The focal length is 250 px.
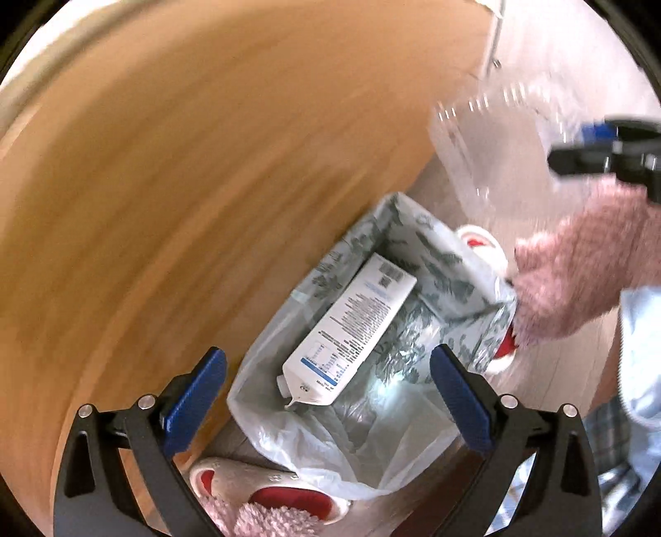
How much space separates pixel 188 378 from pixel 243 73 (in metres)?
0.14

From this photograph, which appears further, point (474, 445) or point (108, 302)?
point (108, 302)

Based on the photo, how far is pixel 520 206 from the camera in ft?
1.48

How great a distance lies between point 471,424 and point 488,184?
0.55 m

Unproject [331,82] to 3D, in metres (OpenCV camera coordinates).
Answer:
(0.003, -0.132, 0.135)

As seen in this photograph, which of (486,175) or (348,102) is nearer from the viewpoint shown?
(348,102)

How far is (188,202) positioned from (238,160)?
0.118ft

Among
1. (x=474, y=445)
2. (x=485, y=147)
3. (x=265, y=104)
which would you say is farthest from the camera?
(x=485, y=147)

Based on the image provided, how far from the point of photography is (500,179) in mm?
450

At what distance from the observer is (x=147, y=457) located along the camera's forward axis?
41mm

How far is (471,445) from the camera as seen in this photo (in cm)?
6.4

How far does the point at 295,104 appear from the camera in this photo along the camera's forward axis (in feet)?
0.41

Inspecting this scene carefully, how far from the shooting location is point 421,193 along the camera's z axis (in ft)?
1.59

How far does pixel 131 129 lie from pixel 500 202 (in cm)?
61.6

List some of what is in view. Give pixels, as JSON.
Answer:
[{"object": "carton", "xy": [351, 331]}]

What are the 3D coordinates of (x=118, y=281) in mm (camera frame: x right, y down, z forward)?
(-101, 2, 93)

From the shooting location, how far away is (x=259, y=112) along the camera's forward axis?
111mm

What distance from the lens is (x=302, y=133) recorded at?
0.15m
